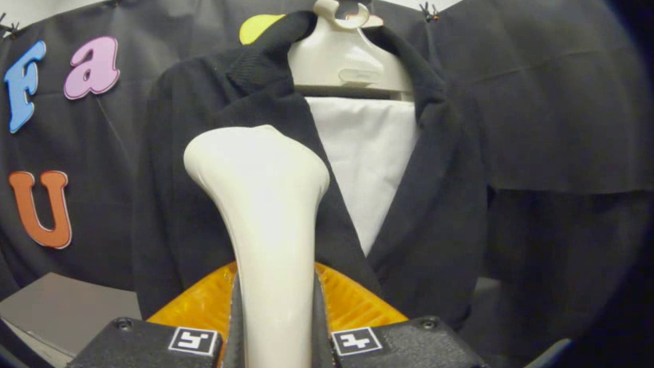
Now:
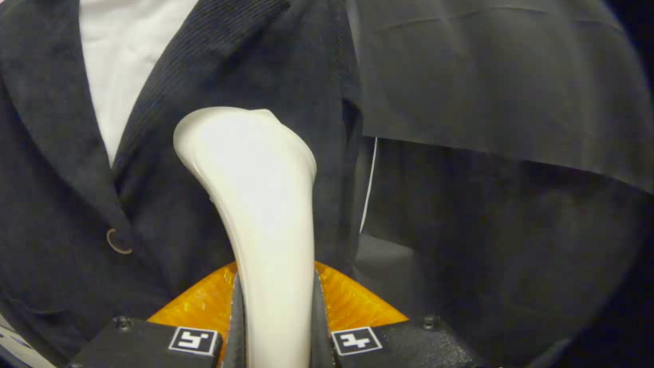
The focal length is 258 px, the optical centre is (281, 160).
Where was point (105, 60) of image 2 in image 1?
[354, 174]
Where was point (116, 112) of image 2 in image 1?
[372, 215]
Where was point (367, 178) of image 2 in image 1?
hidden
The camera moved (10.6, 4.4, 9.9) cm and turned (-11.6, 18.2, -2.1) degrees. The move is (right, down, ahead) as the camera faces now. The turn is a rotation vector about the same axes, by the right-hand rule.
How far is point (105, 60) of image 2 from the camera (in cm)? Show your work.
Same point in image 1: (354, 174)
Lens distortion: too large to triangulate
Depth ~ 12.3 cm
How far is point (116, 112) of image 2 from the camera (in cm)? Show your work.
Same point in image 1: (372, 215)
Lens distortion: too large to triangulate
Depth ~ 12.8 cm
